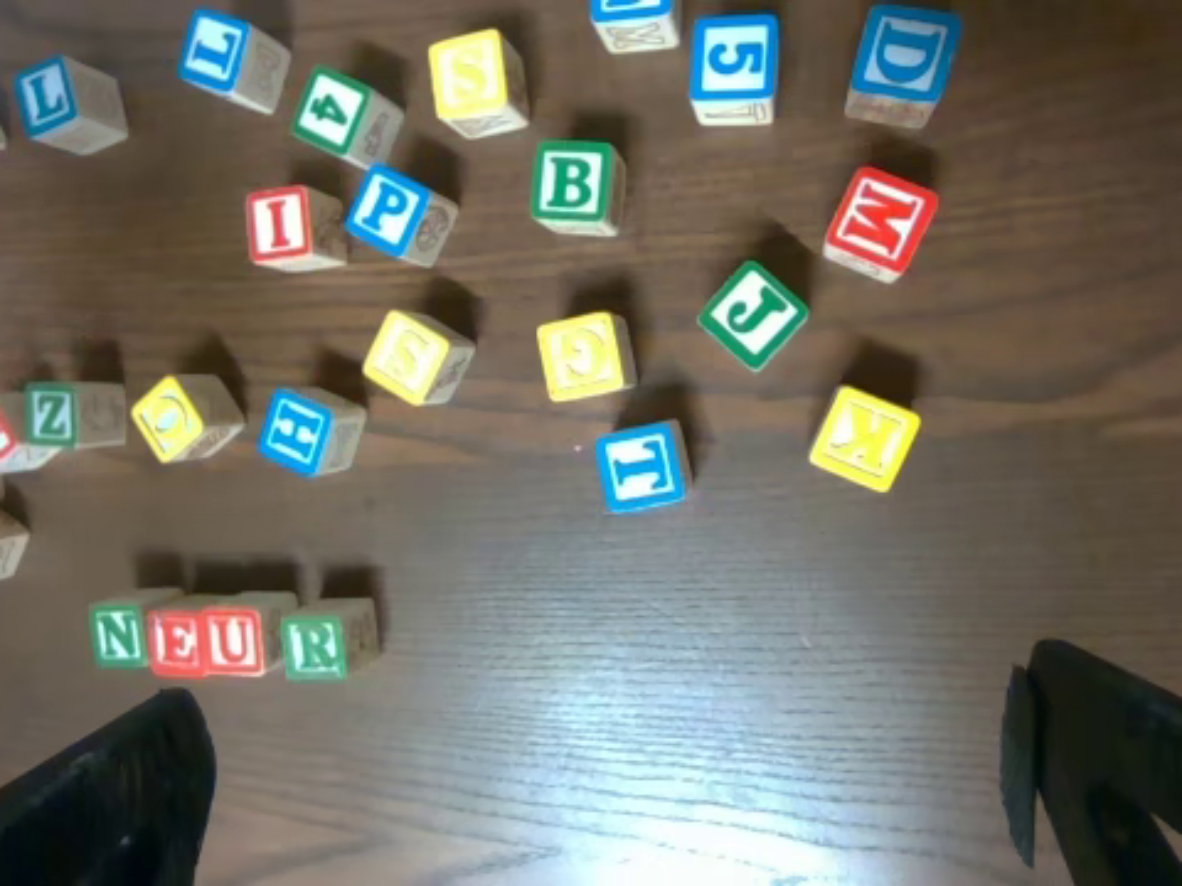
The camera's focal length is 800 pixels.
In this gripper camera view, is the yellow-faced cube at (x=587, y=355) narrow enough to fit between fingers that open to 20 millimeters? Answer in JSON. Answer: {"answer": false}
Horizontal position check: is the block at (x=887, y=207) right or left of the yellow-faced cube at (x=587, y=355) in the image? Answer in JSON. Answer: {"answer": "right"}
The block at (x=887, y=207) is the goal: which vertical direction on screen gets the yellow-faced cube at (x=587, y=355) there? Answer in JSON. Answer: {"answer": "up"}
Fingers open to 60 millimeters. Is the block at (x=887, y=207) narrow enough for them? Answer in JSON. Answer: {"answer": true}
